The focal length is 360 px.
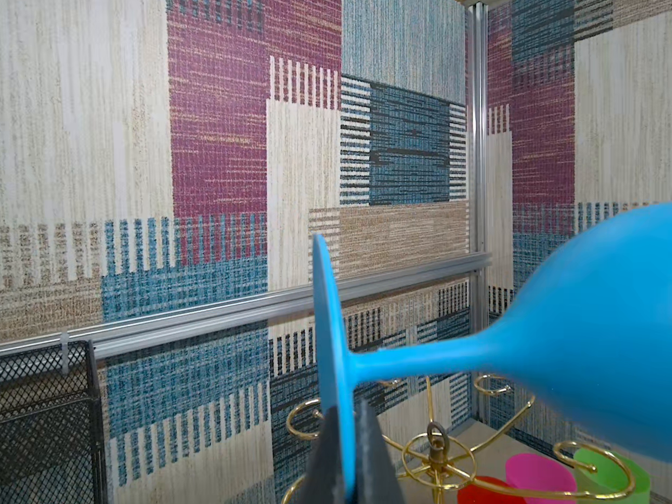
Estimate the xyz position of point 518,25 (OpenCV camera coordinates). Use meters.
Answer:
(0.419, -0.487, 0.775)

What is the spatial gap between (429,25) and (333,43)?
0.289 meters

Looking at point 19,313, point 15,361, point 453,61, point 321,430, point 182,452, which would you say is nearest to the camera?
point 321,430

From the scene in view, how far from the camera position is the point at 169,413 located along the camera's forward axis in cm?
51.5

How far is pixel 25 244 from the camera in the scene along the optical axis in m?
0.399

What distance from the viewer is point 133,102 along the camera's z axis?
1.429ft

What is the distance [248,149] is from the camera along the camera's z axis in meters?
0.529

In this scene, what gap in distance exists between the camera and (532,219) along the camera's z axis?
0.814 m

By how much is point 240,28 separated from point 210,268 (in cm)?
31.7

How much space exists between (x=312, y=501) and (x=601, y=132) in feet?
2.780

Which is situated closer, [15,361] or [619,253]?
[619,253]

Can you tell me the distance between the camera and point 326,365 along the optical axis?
113mm

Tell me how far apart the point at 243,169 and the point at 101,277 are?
0.214 metres

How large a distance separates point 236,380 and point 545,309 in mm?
535

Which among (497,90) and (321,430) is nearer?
(321,430)

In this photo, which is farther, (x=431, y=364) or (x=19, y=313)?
(x=19, y=313)

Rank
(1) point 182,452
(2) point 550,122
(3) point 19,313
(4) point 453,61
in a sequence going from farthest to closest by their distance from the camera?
(4) point 453,61 → (2) point 550,122 → (1) point 182,452 → (3) point 19,313

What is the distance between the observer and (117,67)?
42.1 cm

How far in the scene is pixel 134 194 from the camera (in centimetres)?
45.2

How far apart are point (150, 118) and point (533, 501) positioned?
0.649m

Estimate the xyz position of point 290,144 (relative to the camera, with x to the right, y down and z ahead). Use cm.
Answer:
(-7.1, -16.1, 57.0)

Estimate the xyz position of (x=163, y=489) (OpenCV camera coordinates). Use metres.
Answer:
(-0.225, 0.291, 0.519)

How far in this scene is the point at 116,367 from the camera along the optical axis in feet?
1.542
